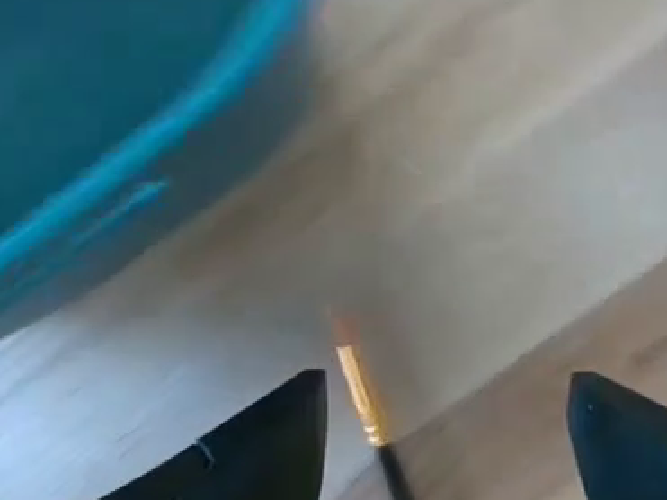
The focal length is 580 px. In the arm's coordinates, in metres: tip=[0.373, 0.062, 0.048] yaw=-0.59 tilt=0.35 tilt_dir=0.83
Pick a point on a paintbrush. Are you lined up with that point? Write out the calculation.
Paintbrush: pixel (371, 414)
Spot straight below the gripper: (424, 377)
Gap right in the picture ≈ -0.014 m
Gap up in the picture ≈ -0.009 m
Picture right, in the arm's axes = (cos(yaw), sin(yaw)) = (cos(-0.59), sin(-0.59)) = (0.831, -0.556)
Picture up, in the arm's axes = (-sin(yaw), cos(yaw)) = (0.556, 0.831)
Move = gap right · picture right + gap up · picture up = -0.014 · (0.831, -0.556) + (-0.009) · (0.556, 0.831) = (-0.017, 0.000) m
Goal = tip + move = (0.373, 0.062) + (-0.017, 0.000) = (0.356, 0.062) m
Distance to move = √((-0.017)² + 0.000²) = 0.017 m
Lined up (within 0.02 m)? 0.017 < 0.02, so yes
